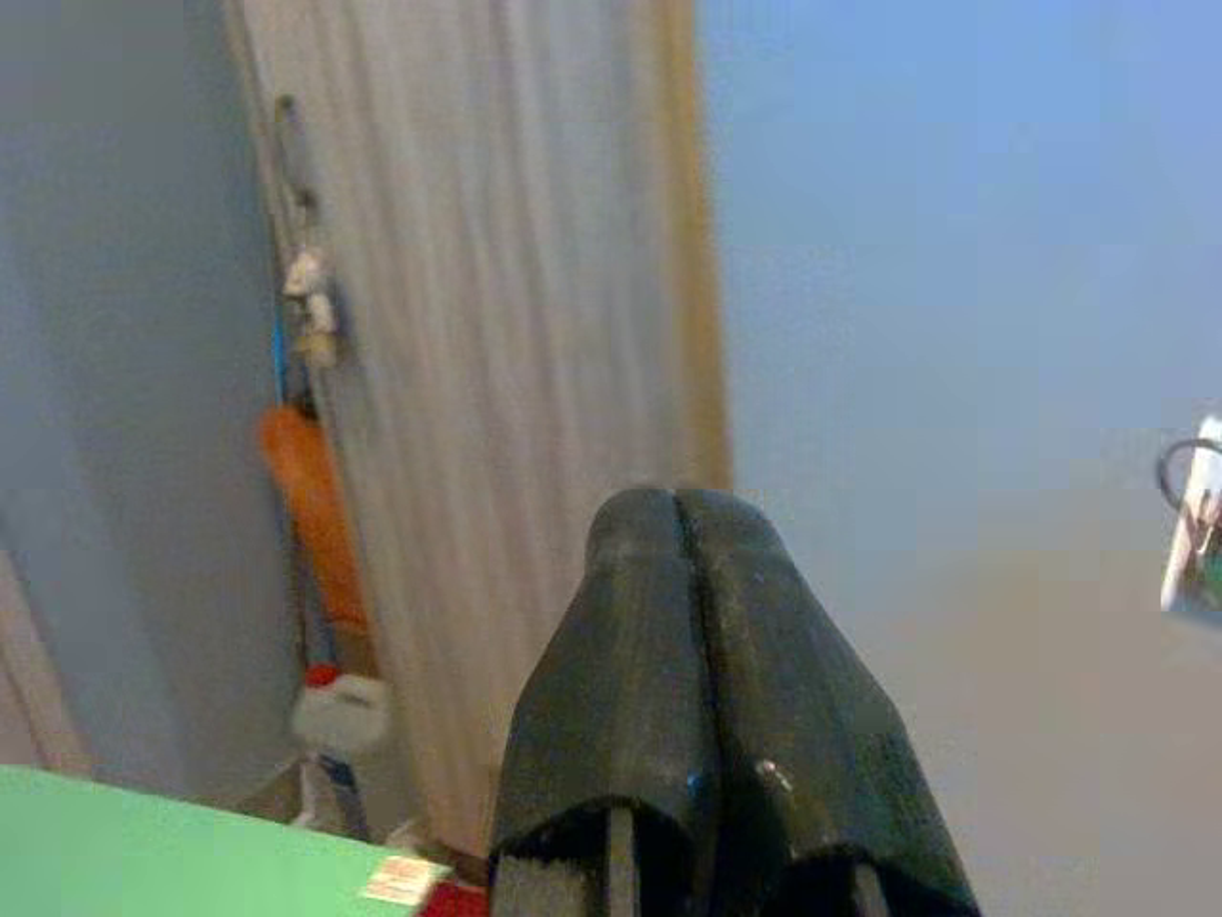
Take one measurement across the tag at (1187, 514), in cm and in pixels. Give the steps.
Actual size ≈ 8.6 cm
Edge pixels: (1187, 438), (1187, 618)
Size in the image = 618 − 438 = 180 px
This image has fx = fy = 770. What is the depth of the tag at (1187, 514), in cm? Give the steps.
Depth = focal length × actual size / size in the image = 770 × 8.6 / 180 = 36.8 cm
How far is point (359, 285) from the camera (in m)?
0.785
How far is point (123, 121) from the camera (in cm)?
89.8
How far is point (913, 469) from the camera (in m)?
0.411
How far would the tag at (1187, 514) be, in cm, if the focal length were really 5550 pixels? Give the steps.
Depth = focal length × actual size / size in the image = 5550 × 8.6 / 180 = 265.2 cm
